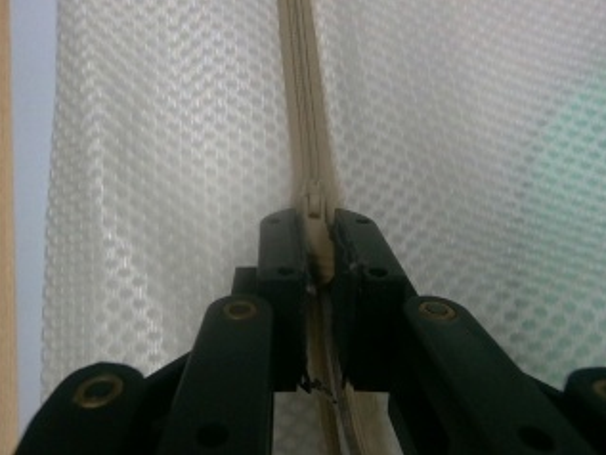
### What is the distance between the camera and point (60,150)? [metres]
0.117

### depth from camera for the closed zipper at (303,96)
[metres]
0.109

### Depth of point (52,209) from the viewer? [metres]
0.116

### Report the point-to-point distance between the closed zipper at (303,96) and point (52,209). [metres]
0.079

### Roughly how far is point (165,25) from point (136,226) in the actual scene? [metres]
0.064

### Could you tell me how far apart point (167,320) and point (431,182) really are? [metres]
0.086

